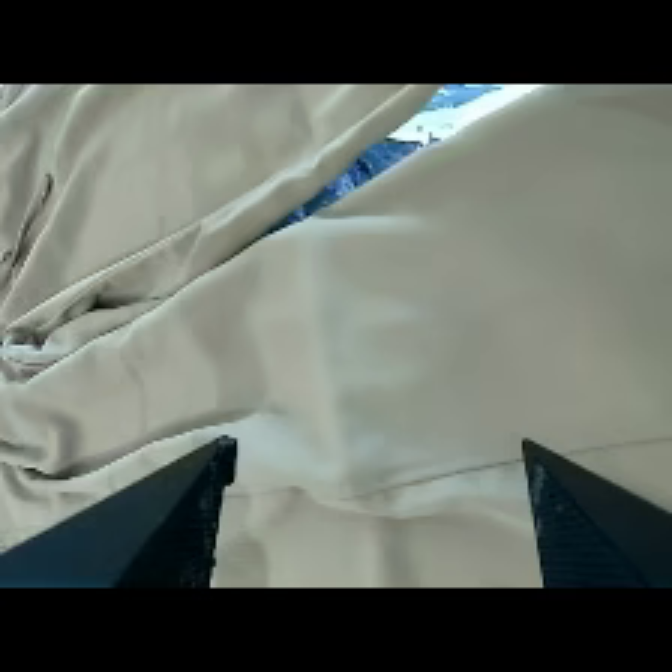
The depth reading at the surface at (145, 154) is 467 millimetres.
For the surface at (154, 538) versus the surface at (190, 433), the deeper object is the surface at (190, 433).
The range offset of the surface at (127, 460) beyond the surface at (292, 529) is 120 millimetres.
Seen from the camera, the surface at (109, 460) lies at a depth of 532 millimetres.
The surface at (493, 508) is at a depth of 302 millimetres.
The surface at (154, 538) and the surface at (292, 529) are 277 millimetres apart.
